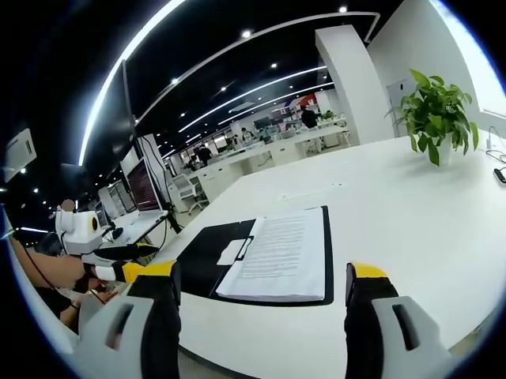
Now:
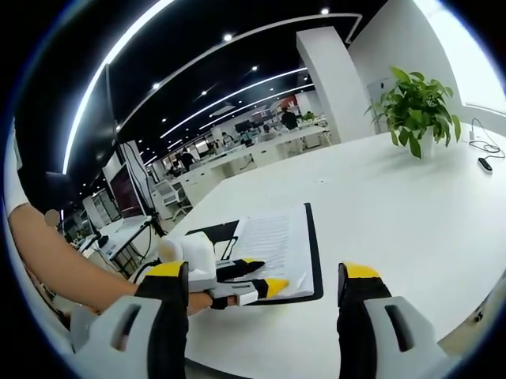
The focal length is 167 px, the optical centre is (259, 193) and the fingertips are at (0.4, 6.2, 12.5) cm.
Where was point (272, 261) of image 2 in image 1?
[286, 262]
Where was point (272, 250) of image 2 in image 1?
[287, 251]
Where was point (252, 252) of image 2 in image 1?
[267, 252]
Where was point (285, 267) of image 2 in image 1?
[299, 268]
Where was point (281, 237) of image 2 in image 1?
[296, 238]
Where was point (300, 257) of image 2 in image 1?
[314, 258]
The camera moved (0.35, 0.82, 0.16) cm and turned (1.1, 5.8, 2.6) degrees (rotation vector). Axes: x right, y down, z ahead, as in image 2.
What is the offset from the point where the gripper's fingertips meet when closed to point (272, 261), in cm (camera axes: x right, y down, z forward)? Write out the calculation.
Match in image 1: (286, 262)
Lens distortion: small
Corrected for the turn = (286, 262) rotated by (-1.1, -5.8, -2.6) degrees = (272, 264)
Shift in y = 264 − 261 = 3 px, too small to triangulate
Depth by eye ≈ 31.8 cm
Right of the camera ≈ 2.6 cm
Down from the camera ≈ 14.0 cm
Offset = (right, down, depth) − fingertips = (2.6, 14.0, 31.8) − (0.4, 6.2, 12.5) = (2.2, 7.8, 19.3) cm
Would the fingertips close on that exact spot? no
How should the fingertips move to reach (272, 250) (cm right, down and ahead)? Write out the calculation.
Match in image 1: (287, 251)
Lens distortion: small
Corrected for the turn = (287, 251) rotated by (-1.1, -5.8, -2.6) degrees = (273, 253)
Shift in y = 253 − 250 = 3 px, too small to triangulate
Depth by eye ≈ 35.2 cm
Right of the camera ≈ 2.8 cm
Down from the camera ≈ 12.7 cm
Offset = (right, down, depth) − fingertips = (2.8, 12.7, 35.2) − (0.4, 6.2, 12.5) = (2.4, 6.5, 22.7) cm
Would the fingertips close on that exact spot? no
